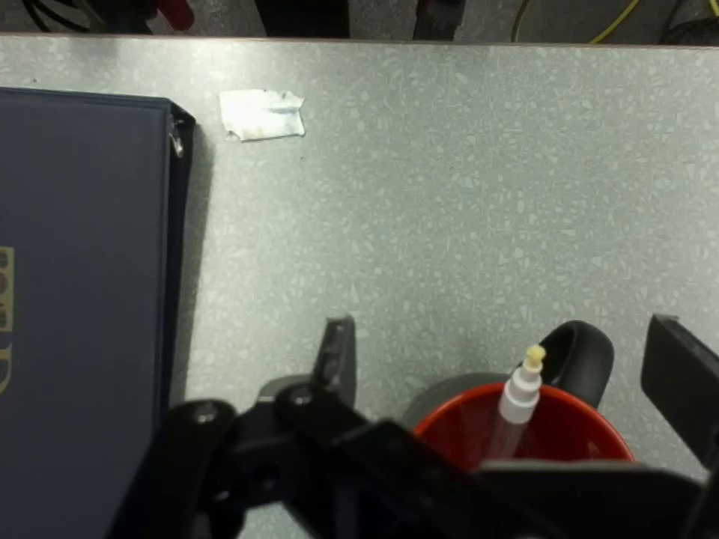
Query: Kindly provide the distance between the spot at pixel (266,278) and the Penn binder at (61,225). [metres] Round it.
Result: 0.09m
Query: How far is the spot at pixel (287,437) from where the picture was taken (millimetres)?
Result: 111mm
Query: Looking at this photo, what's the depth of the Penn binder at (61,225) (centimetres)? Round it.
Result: 25cm
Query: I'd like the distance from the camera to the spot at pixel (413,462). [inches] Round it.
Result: 3in
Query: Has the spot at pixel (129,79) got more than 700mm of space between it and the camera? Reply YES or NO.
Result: NO
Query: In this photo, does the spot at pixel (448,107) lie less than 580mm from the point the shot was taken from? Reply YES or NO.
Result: YES
